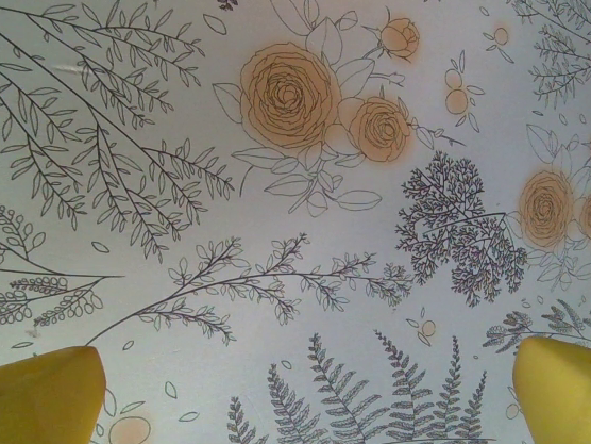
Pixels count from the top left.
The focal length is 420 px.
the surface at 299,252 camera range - 6.3 in
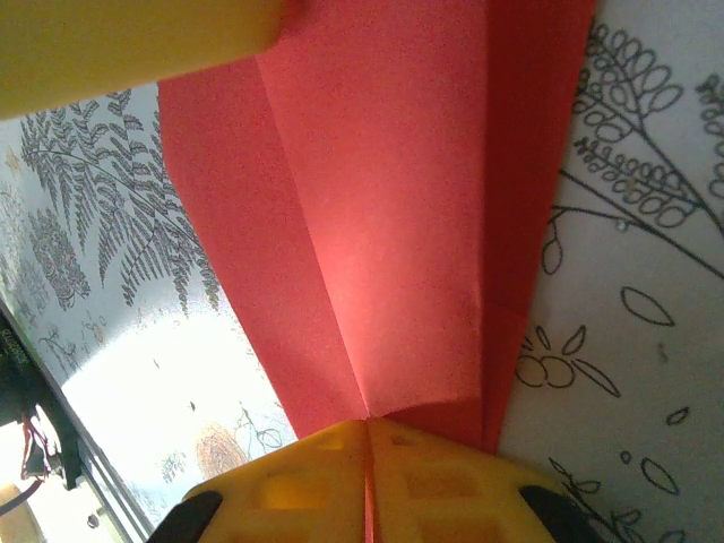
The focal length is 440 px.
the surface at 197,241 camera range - 4.7 in
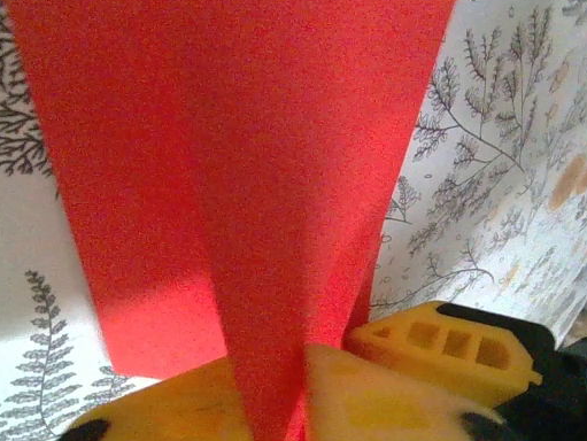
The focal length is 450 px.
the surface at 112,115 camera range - 3.0 in
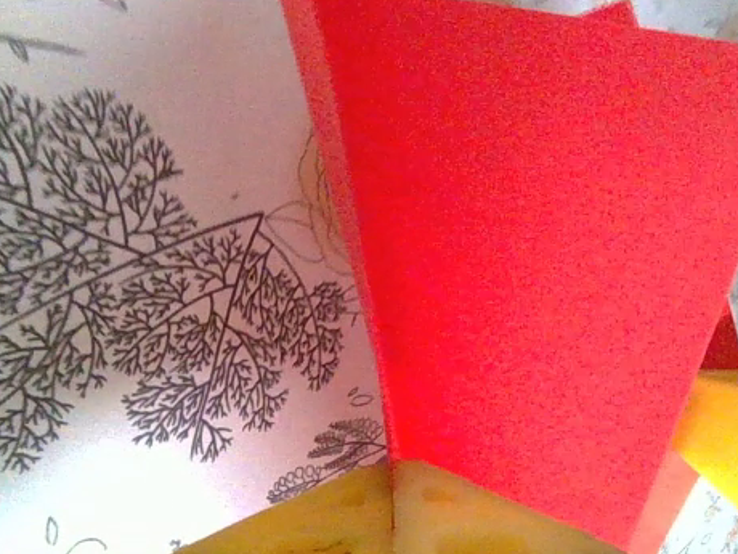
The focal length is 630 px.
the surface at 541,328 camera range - 4.9 in
